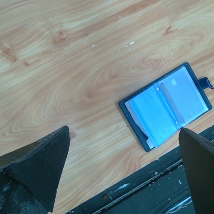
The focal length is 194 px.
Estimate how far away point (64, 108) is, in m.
0.332
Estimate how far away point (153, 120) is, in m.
0.335
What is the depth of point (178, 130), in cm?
36.3
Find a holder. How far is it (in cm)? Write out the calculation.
Pixel: (167, 105)
Edge pixels: (131, 128), (209, 81)
Size in pixels = √((209 − 131)² + (128 − 81)²) = 91 px
Real size ≈ 17.0 cm
Distance from the camera = focal length × real size ÷ size in pixels = 194 × 17.0 ÷ 91 = 36.2 cm
